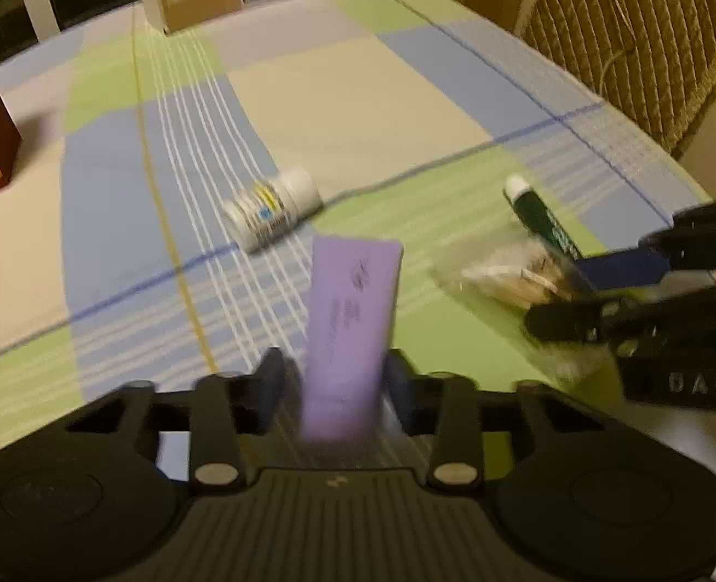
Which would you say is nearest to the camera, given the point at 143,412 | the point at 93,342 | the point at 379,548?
the point at 379,548

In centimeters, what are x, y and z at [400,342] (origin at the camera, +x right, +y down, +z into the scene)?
(1.9, 2.3, 18.4)

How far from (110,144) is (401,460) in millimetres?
276

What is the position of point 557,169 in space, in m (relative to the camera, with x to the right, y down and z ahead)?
(0.139, -0.081, 0.249)

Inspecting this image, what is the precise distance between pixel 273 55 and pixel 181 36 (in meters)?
0.120

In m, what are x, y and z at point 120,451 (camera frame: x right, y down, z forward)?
(-0.042, 0.030, 0.061)

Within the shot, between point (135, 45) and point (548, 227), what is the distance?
1.356 feet

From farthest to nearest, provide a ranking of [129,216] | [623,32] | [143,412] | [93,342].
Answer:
1. [623,32]
2. [129,216]
3. [93,342]
4. [143,412]

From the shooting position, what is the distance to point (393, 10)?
0.364 metres

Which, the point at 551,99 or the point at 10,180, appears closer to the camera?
the point at 10,180

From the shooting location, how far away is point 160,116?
10.22 inches

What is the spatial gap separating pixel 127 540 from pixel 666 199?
0.352 meters

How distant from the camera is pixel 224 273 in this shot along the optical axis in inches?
7.77

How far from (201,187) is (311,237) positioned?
0.077 m

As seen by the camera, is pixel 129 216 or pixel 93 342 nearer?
pixel 93 342

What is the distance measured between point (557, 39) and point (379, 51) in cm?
59.9

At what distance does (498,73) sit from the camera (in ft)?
1.012

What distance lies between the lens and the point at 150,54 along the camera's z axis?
0.308 meters

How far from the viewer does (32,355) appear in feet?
0.541

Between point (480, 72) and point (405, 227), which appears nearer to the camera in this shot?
point (405, 227)

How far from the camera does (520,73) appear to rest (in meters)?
0.312

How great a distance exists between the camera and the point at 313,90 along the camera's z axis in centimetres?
27.7

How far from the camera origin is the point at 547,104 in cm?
28.9
